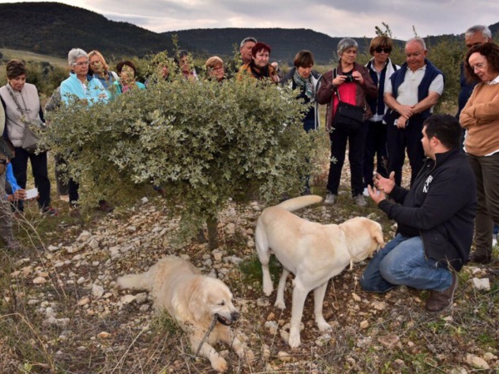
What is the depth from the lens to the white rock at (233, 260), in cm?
496.5
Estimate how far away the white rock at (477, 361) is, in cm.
319.9
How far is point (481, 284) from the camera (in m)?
4.17
